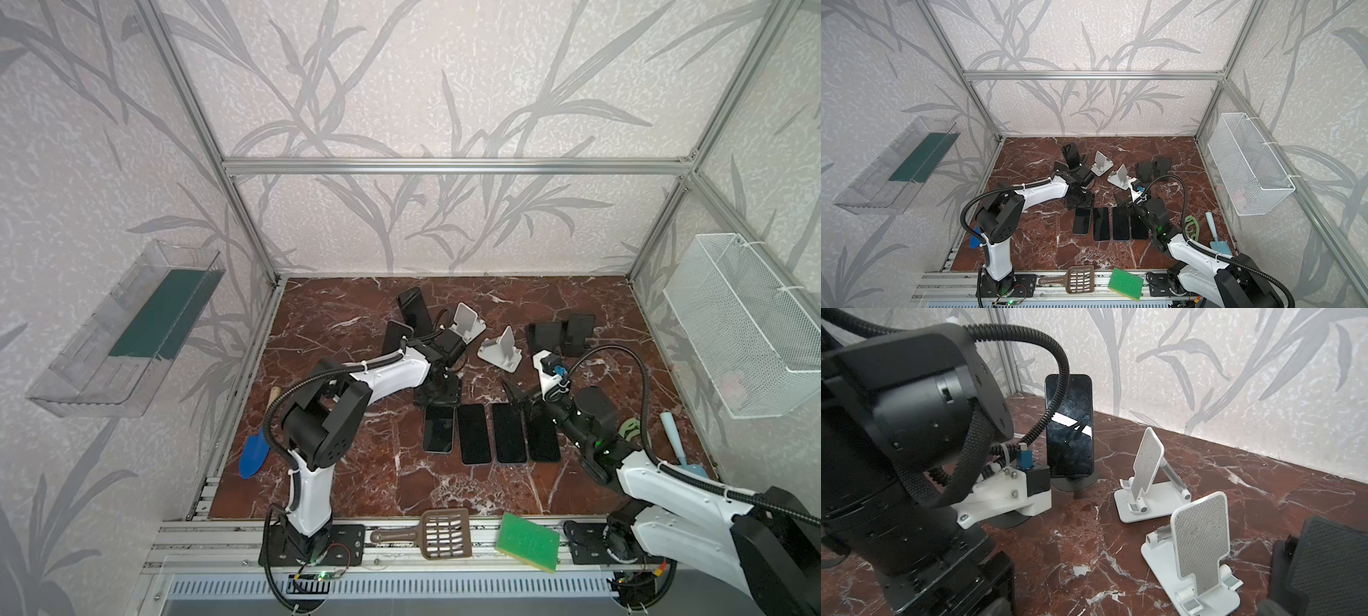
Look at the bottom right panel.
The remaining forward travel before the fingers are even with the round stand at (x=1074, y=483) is 0.302 meters.
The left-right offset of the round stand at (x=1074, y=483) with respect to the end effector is 0.100 meters left.
